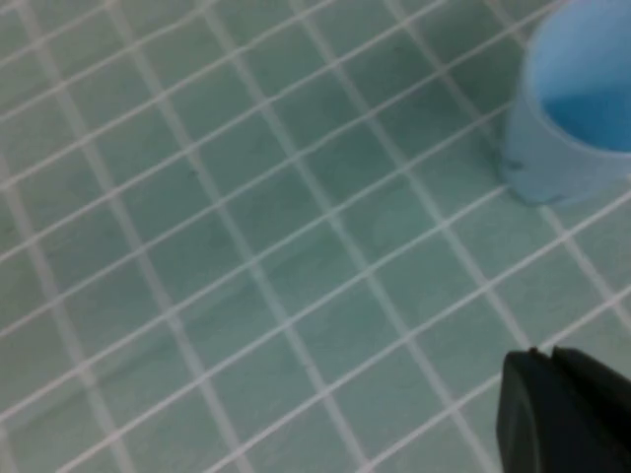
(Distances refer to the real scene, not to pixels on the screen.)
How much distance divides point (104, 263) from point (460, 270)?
18.9 centimetres

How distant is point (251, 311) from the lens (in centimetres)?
31.0

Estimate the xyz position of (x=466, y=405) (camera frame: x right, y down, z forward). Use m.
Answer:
(0.072, 0.079, 0.292)

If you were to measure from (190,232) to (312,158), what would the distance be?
0.258 feet

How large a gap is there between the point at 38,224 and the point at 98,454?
0.129 meters

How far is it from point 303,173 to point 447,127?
0.085m

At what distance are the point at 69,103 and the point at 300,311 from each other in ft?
0.618

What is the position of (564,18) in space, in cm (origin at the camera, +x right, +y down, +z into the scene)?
(10.4, -9.5, 25.6)

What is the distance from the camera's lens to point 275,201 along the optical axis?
1.078ft

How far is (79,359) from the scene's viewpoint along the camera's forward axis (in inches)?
12.08

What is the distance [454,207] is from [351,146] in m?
0.066

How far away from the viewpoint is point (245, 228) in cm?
32.5

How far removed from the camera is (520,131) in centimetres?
27.0

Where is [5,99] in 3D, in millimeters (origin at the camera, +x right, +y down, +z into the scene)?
(-187, -86, 362)

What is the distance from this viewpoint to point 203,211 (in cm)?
33.0

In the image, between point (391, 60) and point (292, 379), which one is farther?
point (391, 60)

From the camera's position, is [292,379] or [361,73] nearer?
[292,379]

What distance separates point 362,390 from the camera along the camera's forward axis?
296mm

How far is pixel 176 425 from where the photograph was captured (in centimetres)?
29.5

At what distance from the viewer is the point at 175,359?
11.98 inches
